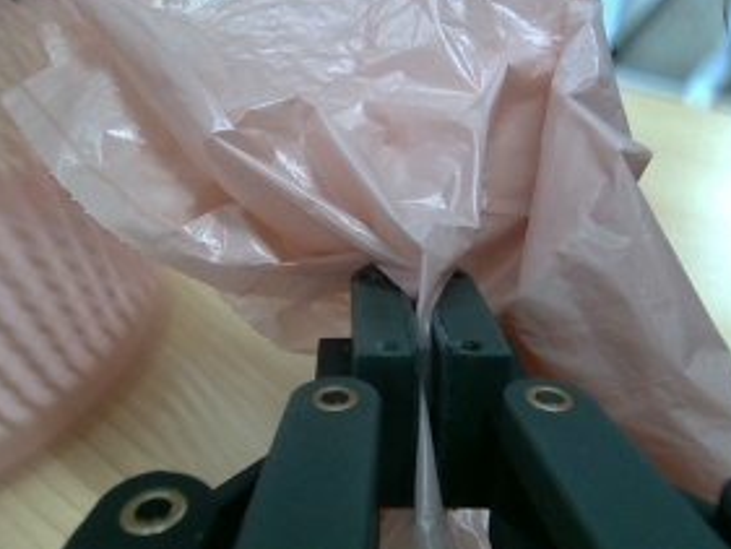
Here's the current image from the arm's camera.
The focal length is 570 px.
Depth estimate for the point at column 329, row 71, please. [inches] 5.1in
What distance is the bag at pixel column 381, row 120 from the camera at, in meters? 0.121m
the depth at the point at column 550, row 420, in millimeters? 67mm
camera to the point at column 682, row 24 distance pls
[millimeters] 1773mm
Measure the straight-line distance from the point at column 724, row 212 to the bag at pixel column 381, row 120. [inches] 9.7in
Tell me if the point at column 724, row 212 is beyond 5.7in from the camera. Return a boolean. true
